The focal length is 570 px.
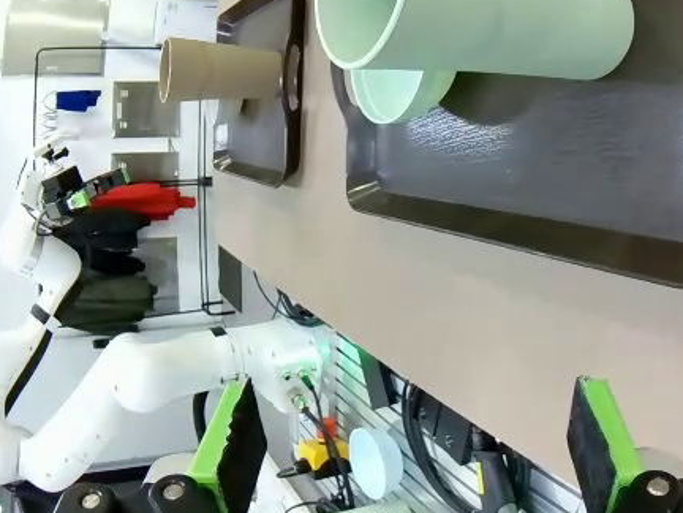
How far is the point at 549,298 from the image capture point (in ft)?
1.197

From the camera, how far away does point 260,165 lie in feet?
2.785

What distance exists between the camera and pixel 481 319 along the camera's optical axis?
0.432 m

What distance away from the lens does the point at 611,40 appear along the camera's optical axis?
269mm

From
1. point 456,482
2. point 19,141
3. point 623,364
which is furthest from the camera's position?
point 19,141

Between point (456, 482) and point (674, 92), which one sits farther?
point (456, 482)

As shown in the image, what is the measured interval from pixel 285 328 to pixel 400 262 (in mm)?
582

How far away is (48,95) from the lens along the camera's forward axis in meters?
3.683

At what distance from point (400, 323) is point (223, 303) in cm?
415.4

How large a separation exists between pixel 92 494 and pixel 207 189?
14.335 feet

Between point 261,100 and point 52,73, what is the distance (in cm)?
363.9

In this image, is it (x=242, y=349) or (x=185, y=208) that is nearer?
(x=242, y=349)

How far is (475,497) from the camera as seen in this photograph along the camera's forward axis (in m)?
0.687

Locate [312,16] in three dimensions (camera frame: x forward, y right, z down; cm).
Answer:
(66.4, -4.1, -29.3)

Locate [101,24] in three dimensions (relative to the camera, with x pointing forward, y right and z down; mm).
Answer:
(3749, -1803, -1664)

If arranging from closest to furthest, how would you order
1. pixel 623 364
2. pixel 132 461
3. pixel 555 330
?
pixel 623 364 < pixel 555 330 < pixel 132 461

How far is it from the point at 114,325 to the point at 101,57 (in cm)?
194.2

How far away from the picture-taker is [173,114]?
161.39 inches

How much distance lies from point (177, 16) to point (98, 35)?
60.9cm

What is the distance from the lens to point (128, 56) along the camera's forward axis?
3.875 metres

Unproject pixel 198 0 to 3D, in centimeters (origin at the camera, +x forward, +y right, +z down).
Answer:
(396.7, -112.3, -190.5)

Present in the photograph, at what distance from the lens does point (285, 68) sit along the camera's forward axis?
0.697 metres

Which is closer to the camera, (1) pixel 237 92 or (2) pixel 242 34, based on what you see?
(1) pixel 237 92
